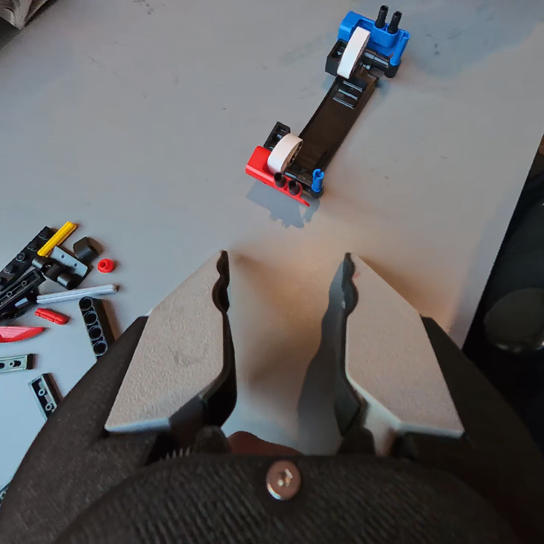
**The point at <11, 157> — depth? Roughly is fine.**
About 18 cm

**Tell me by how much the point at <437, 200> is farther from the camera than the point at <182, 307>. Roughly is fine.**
About 7 cm

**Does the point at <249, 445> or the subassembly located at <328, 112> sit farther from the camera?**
The subassembly located at <328, 112>

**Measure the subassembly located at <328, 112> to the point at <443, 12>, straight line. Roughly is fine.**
About 12 cm

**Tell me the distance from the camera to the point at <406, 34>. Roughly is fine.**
About 16 cm

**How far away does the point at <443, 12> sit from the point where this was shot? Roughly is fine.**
About 20 cm

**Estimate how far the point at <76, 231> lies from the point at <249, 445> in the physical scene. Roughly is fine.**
About 15 cm

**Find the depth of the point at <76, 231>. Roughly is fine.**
About 17 cm

